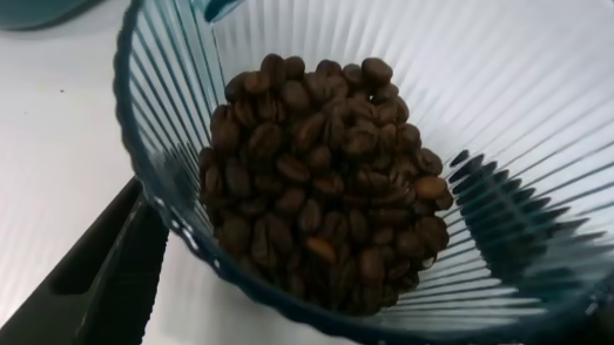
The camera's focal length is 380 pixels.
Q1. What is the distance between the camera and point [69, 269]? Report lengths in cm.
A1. roughly 7cm

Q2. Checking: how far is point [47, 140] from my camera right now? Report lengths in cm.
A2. roughly 15cm

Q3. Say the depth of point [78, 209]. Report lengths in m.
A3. roughly 0.14m

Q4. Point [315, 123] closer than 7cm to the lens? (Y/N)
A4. N

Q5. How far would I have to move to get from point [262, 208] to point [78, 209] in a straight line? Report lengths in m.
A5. roughly 0.09m

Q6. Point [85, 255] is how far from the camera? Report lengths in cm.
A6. roughly 8cm

